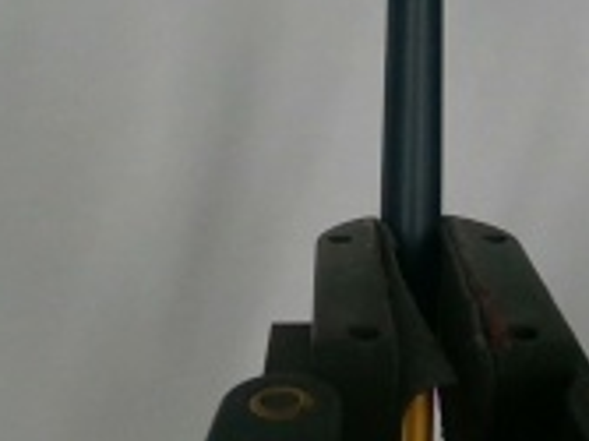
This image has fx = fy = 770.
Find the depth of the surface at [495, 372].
7.5 cm

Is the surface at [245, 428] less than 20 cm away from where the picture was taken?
yes

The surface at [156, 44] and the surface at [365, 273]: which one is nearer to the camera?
the surface at [365, 273]

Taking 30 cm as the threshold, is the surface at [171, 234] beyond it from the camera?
no

